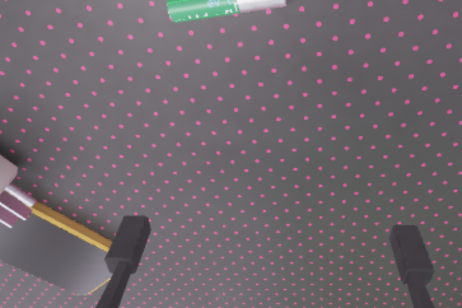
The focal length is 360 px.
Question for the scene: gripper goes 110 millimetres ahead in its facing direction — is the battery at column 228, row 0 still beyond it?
no

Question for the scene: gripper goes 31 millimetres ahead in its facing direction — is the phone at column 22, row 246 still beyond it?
yes

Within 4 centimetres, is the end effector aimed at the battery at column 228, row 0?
no

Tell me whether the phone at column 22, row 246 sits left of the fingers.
yes

